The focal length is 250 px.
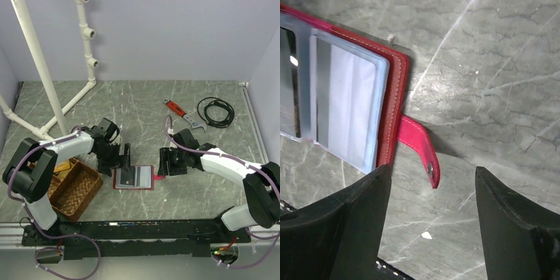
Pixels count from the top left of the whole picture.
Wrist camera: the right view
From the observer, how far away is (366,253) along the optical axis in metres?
0.106

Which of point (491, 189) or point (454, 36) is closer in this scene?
point (491, 189)

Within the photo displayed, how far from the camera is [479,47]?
0.132 m

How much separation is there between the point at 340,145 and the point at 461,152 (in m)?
0.095

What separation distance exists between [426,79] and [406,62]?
15 mm

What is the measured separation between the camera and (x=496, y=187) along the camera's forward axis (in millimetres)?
105

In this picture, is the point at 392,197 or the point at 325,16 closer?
the point at 325,16

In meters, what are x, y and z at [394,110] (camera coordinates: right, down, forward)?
(-0.016, -0.020, 0.170)

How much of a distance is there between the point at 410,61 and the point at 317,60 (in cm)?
6.5

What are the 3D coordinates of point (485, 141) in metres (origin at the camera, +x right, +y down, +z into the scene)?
(0.041, 0.001, 0.155)

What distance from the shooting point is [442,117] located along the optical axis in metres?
0.162

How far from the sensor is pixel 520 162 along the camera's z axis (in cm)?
15.0

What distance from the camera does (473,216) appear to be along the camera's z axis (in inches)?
7.36

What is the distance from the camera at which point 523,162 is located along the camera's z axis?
0.149 m

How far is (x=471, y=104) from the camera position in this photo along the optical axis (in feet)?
0.487

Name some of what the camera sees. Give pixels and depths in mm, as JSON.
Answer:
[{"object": "red snap strap", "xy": [422, 147], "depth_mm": 173}]

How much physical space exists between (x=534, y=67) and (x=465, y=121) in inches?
1.97

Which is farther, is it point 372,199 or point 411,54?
point 411,54
